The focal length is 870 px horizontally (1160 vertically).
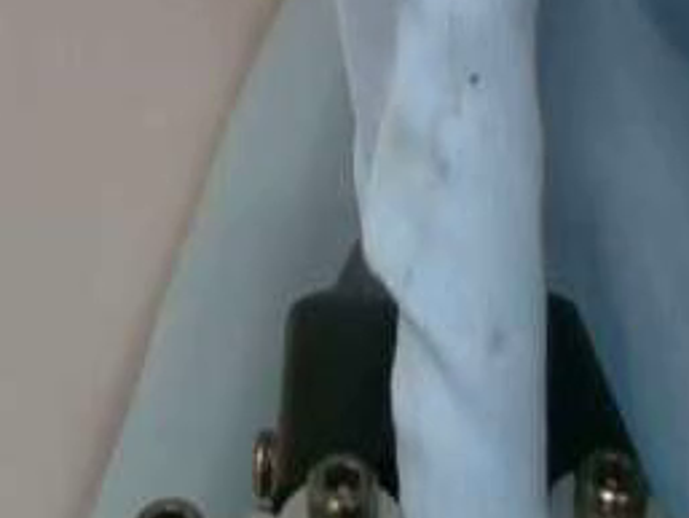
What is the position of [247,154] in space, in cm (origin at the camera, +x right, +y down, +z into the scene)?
(-7.9, -6.3, 70.9)

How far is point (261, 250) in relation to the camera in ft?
2.23

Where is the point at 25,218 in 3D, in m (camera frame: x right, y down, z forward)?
(-0.201, -0.019, 0.545)

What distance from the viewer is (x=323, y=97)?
29.72 inches

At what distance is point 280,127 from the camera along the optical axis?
28.82 inches

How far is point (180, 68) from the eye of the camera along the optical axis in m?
0.69

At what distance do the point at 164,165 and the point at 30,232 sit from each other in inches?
5.51

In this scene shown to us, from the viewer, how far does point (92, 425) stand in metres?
0.58

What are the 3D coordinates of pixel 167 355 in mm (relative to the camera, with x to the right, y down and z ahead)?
(-127, 52, 620)

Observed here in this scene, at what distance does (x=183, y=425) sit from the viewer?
23.72 inches

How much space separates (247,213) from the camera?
2.253ft

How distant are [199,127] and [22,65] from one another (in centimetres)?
17.5

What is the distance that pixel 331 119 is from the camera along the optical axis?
74.5 cm

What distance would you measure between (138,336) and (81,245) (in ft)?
0.23

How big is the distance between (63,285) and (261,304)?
0.15m

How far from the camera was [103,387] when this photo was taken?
593 mm
